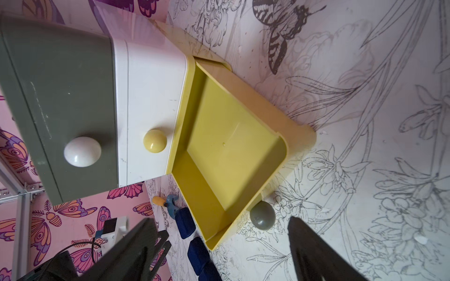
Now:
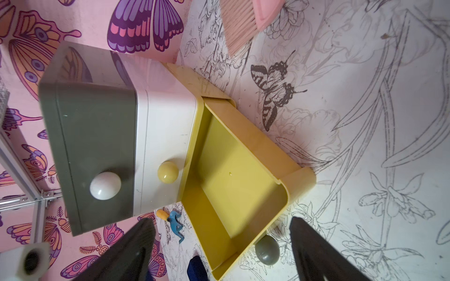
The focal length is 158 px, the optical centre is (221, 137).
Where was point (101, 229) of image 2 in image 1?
[94, 220]
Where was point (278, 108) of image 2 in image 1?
[288, 41]
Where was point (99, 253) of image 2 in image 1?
[93, 246]
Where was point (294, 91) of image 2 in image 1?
[309, 13]
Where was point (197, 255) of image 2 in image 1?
[197, 236]
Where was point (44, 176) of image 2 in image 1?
[26, 167]
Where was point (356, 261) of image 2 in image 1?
[394, 204]
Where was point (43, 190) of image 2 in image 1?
[27, 183]
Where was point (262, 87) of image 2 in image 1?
[267, 22]
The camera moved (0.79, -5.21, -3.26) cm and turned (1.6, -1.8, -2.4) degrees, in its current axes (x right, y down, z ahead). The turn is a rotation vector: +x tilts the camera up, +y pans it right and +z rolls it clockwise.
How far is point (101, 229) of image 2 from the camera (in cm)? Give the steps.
Match in image 1: (94, 220)
Lens distortion: small, but non-square pixels can throw off triangulation
Depth: about 68.4 cm
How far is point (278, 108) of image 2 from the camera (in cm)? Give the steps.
Match in image 1: (288, 41)
Lens distortion: small, but non-square pixels can throw off triangulation
Depth: about 19.9 cm
